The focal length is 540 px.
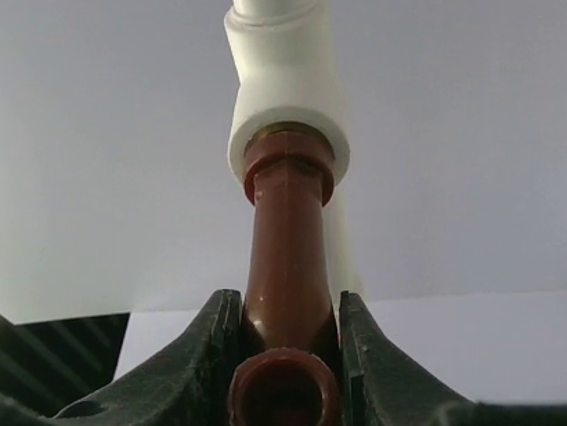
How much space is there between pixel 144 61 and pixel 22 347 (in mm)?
2074

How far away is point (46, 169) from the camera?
79.5cm

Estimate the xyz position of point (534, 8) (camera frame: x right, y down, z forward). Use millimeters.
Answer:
(267, -217, 568)

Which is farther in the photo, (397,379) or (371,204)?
(371,204)

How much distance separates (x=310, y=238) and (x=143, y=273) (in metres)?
0.90

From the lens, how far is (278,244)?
12.2cm

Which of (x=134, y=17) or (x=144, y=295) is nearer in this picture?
(x=134, y=17)

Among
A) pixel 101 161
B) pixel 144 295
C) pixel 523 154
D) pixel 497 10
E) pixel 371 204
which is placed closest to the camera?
pixel 497 10

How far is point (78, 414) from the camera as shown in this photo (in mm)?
71

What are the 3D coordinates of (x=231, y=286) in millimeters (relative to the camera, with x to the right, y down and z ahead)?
(-95, 138, 1008)

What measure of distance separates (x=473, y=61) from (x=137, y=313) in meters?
0.80

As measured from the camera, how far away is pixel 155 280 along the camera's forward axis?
100.3cm

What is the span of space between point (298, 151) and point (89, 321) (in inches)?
109.64

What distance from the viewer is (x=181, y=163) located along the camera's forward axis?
0.77 meters

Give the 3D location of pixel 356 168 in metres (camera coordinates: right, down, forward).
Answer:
(0.104, -0.063, 0.769)

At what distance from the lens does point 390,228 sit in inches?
34.10

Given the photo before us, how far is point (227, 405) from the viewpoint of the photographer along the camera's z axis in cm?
9.8

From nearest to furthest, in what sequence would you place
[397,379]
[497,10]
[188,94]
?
[397,379]
[497,10]
[188,94]

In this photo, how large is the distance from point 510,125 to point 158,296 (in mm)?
698

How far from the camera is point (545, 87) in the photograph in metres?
0.64

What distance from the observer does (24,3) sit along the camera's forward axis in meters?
0.60

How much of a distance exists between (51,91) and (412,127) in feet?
1.50

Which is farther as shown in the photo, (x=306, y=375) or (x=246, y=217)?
(x=246, y=217)
